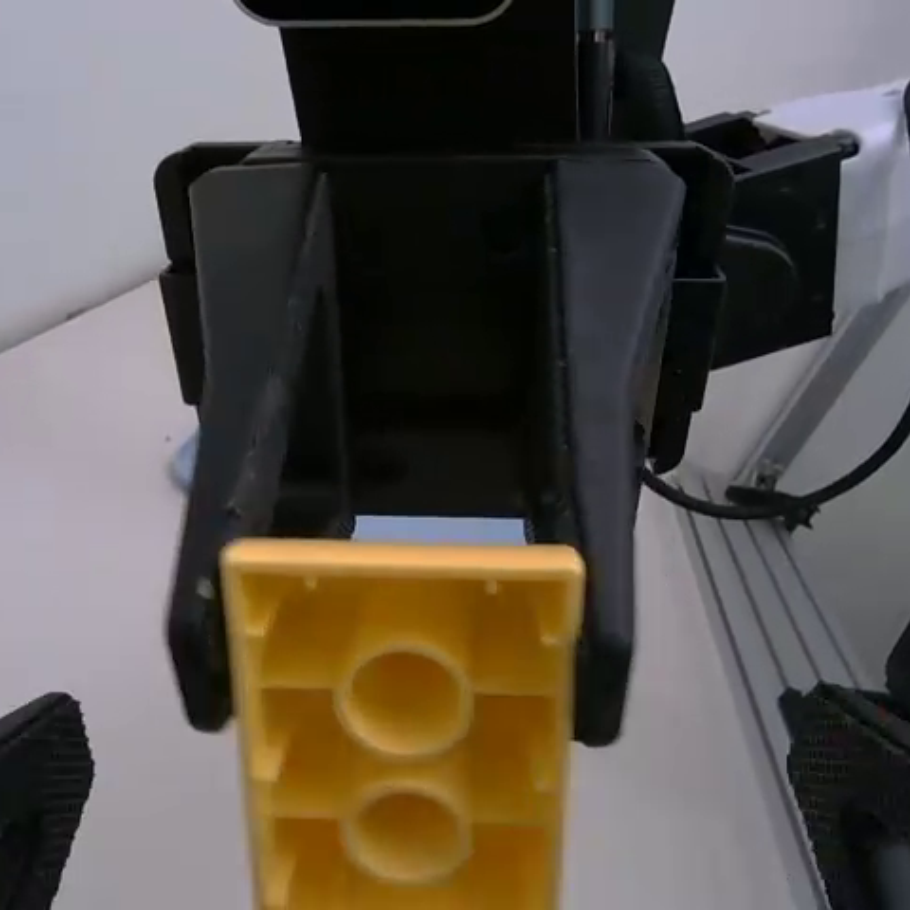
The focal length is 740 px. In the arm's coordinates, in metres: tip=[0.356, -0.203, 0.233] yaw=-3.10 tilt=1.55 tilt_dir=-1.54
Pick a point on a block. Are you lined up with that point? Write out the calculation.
Block: at (406, 728)
Where the gripper would land, going straight down: (442, 730)
Gap right in the image ≈ -0.010 m
Gap up in the image ≈ -0.023 m
Image right, in the arm's axes = (cos(yaw), sin(yaw)) = (cos(-3.10), sin(-3.10)) = (-0.999, -0.042)
Image up, in the arm's axes = (-sin(yaw), cos(yaw)) = (0.042, -0.999)
Move = gap right × image right + gap up × image up = -0.010 × (-0.999, -0.042) + (-0.023) × (0.042, -0.999) = (0.009, 0.023) m
Target = tip + move = (0.356, -0.203) + (0.009, 0.023) = (0.365, -0.180) m
Length of the move = √(0.009² + 0.023²) = 0.025 m
Lined up (within 0.02 m)? 0.025 ≥ 0.02, so no
